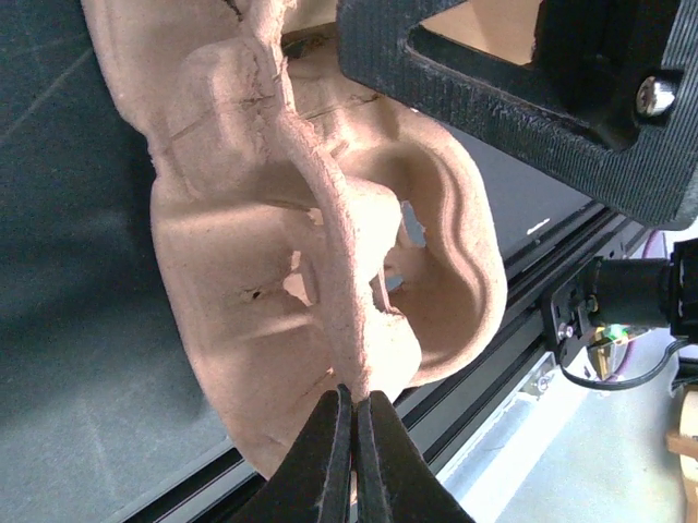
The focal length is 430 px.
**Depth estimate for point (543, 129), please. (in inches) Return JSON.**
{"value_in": 3.4}

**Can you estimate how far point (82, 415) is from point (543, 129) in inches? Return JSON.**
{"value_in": 6.3}

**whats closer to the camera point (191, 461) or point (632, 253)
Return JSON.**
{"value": "point (191, 461)"}

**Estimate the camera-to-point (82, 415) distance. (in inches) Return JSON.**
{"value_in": 5.5}

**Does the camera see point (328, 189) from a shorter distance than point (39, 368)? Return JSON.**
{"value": true}

